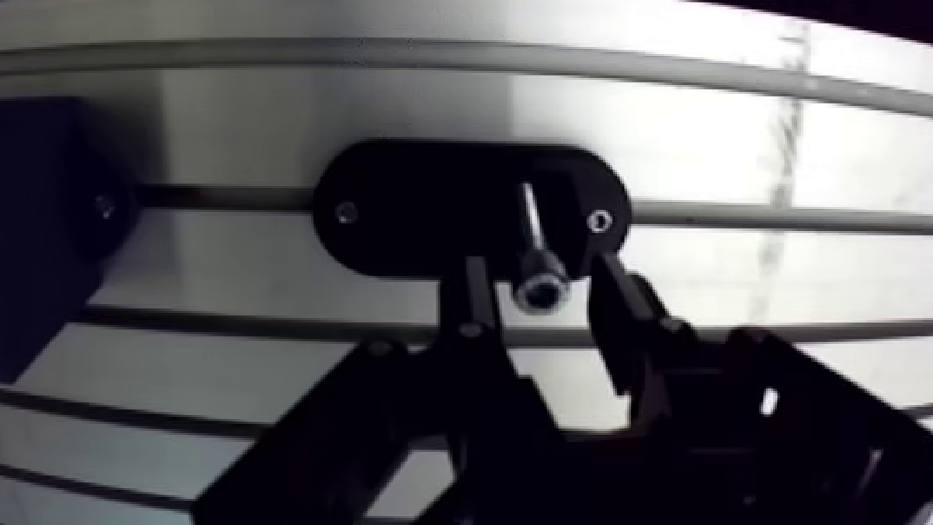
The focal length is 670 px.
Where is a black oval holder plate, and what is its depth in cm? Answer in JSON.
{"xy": [403, 207], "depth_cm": 21.3}
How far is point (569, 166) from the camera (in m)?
0.210
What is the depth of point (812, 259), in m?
0.229
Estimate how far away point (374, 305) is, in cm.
23.6
